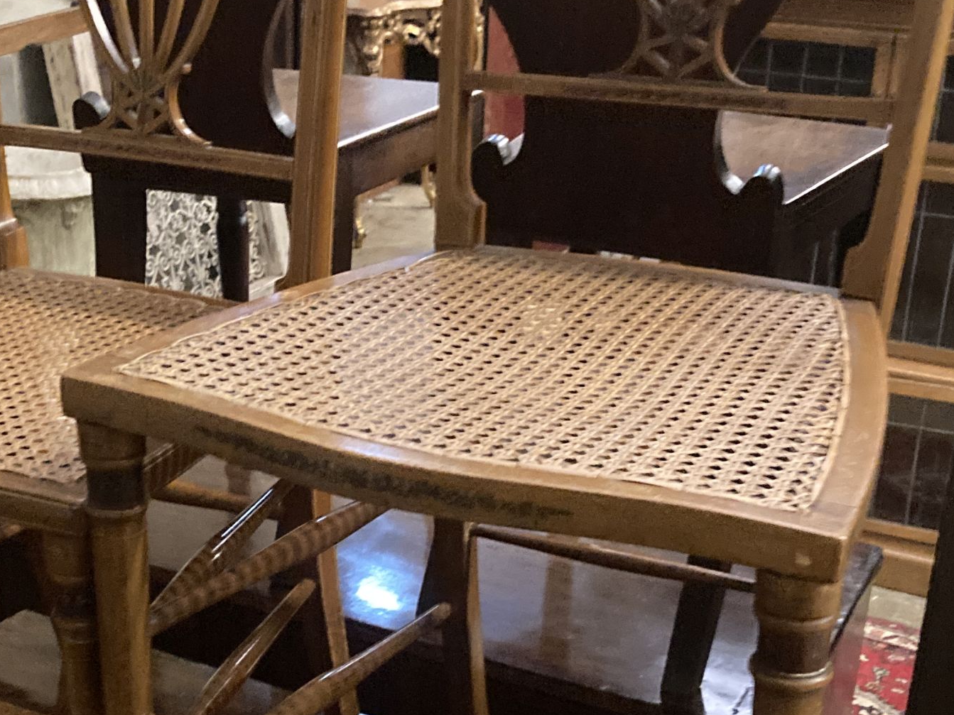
- the dark wood dining chair at <599, 29> depth estimate: 1.79 m.
- range to pixel <109, 473>: 1.23 m.
- camera range to the cane seat at <545, 397>: 1.24 m.
- nearest pick (pixel <112, 565>, pixel <643, 691>): Pixel <112, 565>.
- line length the cane seat at <545, 397> to the dark wood dining chair at <599, 29>: 0.65 m.
- pixel <707, 212> observed depth: 1.86 m.
